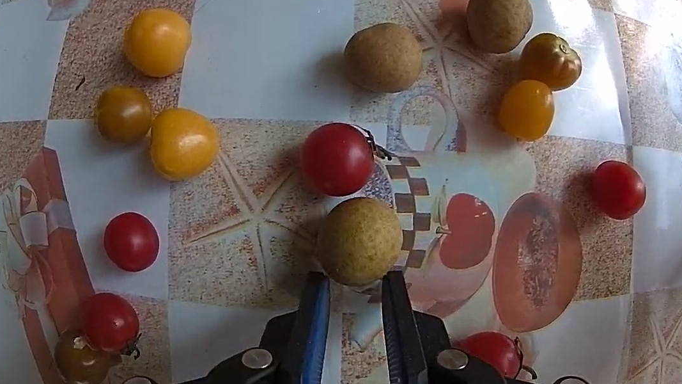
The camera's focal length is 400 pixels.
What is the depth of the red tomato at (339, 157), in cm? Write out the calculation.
Physical size ≈ 2.3 cm
Opposite edges: (315, 128), (363, 187)
Size in the image = sqrt((363 - 315)^2 + (187 - 128)^2) = 76 px
Depth = focal length * physical size / size in the image = 400 * 2.3 / 76 = 12.1 cm
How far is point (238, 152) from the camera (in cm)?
13.4
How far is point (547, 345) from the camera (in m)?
0.136
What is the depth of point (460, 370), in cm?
7.2
